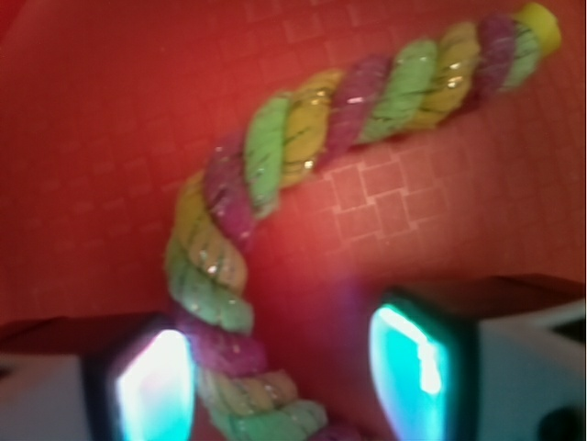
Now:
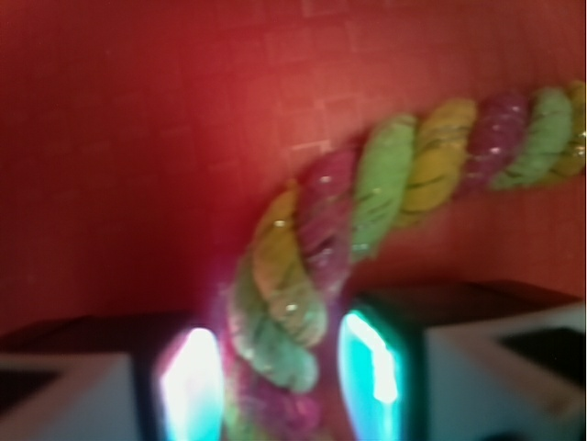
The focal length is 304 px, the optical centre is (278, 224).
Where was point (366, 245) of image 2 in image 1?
moved
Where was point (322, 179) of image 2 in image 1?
moved
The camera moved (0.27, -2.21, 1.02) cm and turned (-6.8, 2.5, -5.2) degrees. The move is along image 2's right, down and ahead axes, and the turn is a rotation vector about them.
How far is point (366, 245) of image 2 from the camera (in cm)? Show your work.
In image 1: it moved, so can't triangulate
Depth by eye ≈ 5.2 cm
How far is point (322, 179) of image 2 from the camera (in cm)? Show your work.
In image 1: it moved, so can't triangulate
Depth by eye ≈ 5.1 cm
